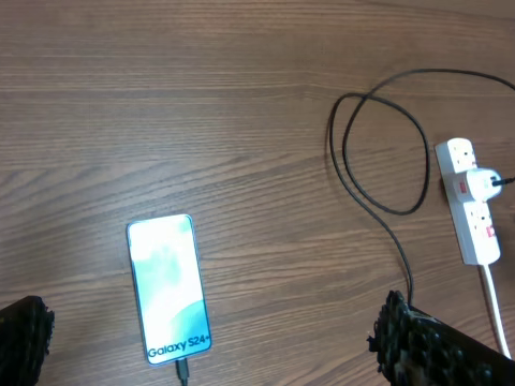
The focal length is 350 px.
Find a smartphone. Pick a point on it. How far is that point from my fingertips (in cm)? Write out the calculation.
Where the fingertips would meet: pixel (214, 317), depth ≈ 9.5 cm
Smartphone: pixel (164, 255), depth ≈ 40.3 cm
Forward = object depth - fingertip depth = 40.3 - 9.5 = 30.8 cm
Right of the fingertips ≈ -6.1 cm
Down from the fingertips ≈ 3.8 cm
Total distance = sqrt(forward^2 + right^2 + down^2) = sqrt(30.8^2 + (-6.1)^2 + 3.8^2) = 31.6 cm
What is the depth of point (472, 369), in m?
0.06
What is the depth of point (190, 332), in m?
0.40
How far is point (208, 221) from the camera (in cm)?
43.6
